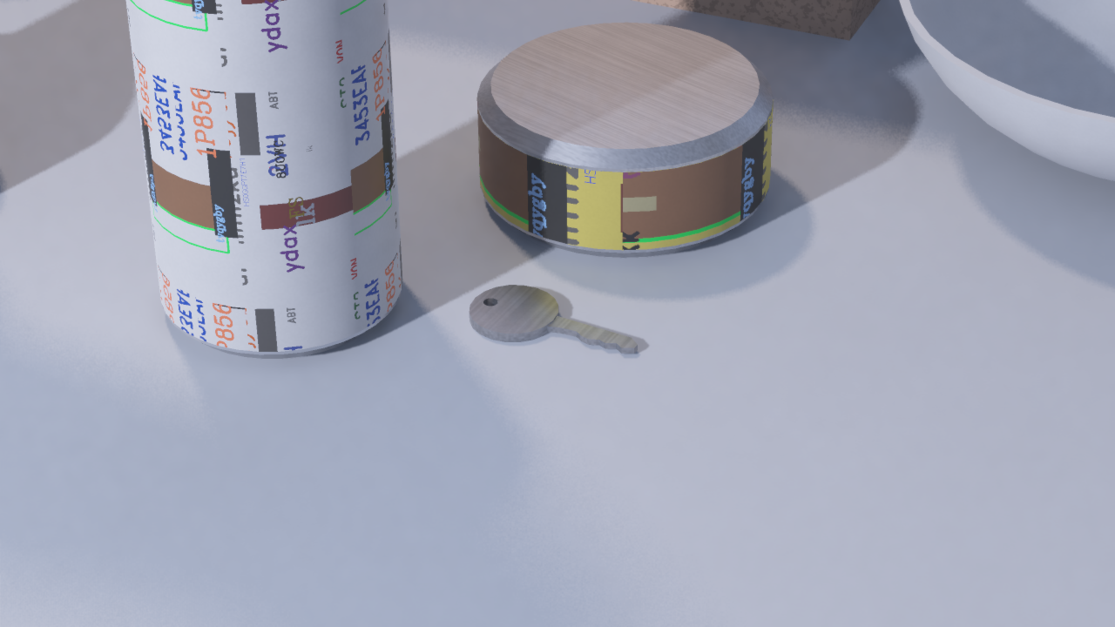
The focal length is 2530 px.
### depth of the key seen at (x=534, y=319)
68.1 cm

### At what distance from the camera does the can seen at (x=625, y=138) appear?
69.8 cm

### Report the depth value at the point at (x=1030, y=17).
80.5 cm

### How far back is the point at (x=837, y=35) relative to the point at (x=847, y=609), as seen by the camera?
24.0 cm

